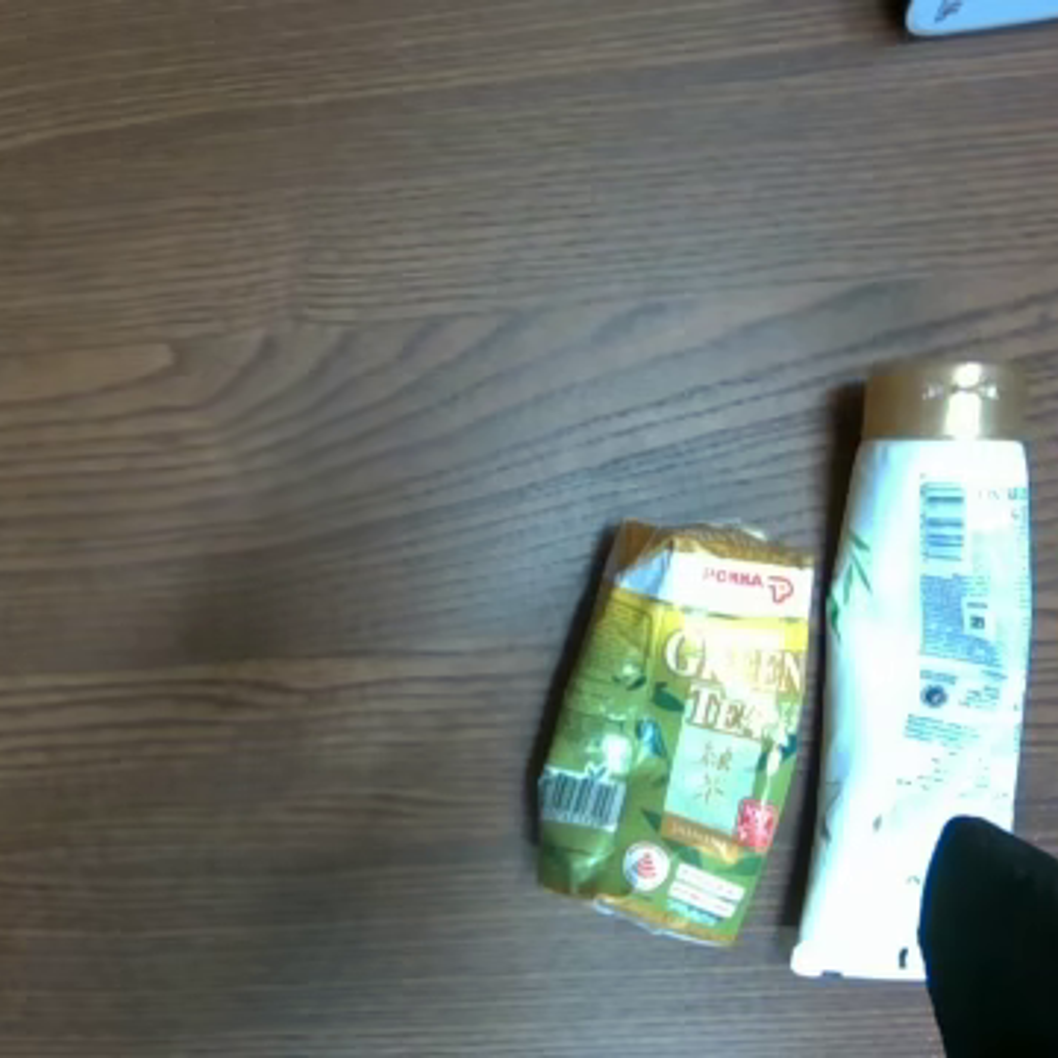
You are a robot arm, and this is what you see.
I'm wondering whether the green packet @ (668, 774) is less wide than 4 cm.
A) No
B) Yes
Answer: A) No
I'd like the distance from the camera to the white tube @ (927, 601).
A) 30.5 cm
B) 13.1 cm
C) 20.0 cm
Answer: A) 30.5 cm
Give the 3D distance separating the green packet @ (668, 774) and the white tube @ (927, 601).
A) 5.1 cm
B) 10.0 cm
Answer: B) 10.0 cm
